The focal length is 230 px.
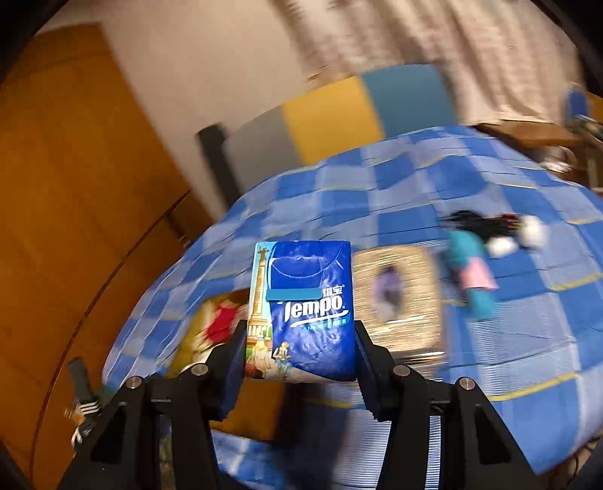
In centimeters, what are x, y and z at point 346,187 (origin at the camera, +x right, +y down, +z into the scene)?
(15.1, -24.1, 70.4)

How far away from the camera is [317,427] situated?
245mm

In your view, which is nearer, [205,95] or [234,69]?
[234,69]

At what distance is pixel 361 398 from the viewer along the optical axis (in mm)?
258

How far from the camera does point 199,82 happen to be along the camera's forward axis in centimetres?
97.9

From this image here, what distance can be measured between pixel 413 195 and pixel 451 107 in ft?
2.023

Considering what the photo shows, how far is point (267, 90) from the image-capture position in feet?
3.288

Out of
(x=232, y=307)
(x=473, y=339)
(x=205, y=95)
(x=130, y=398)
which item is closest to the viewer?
(x=130, y=398)

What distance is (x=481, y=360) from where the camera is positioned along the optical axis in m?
0.211

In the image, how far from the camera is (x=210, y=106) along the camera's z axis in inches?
42.87

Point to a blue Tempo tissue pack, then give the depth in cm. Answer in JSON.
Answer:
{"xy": [307, 308], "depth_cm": 10.6}

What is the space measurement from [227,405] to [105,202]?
1290 millimetres

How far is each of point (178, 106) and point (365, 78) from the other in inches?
44.53

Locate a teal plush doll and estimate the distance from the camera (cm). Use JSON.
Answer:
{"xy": [470, 271], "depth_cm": 27.3}

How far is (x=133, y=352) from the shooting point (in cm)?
58.2

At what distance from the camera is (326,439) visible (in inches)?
8.93

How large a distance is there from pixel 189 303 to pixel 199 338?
0.173 m

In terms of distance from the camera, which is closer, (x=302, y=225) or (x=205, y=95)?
(x=302, y=225)

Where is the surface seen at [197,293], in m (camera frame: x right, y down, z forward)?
(-0.298, 0.089, 0.628)
